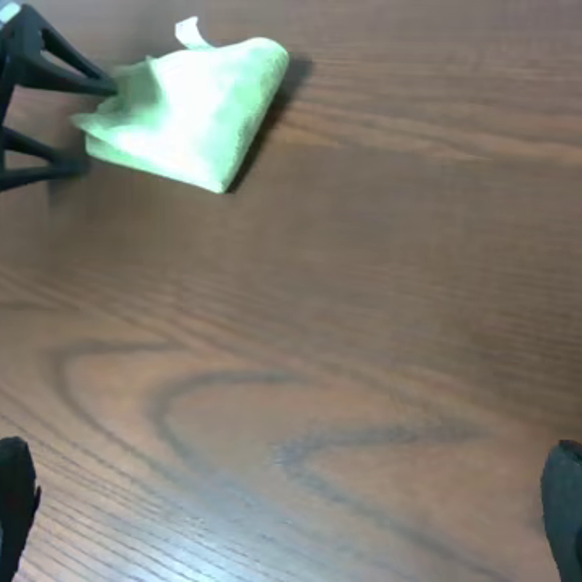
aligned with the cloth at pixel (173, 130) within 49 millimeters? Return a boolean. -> false
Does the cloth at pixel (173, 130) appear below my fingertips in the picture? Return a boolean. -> False.
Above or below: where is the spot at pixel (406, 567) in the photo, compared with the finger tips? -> Below.
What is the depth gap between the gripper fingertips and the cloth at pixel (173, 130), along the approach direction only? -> Approximately 0.334 meters.
